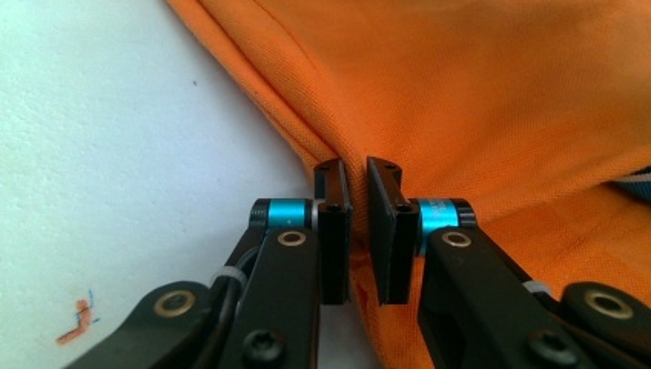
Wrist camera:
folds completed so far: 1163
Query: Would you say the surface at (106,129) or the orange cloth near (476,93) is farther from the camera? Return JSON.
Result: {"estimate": "orange cloth near (476,93)"}
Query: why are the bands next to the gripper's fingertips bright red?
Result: they're not red, they're blue
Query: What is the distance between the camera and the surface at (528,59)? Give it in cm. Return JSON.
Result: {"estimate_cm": 16.6}
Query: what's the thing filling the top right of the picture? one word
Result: fabric
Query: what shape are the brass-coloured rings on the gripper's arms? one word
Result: round
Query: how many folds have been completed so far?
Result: 1163 folds
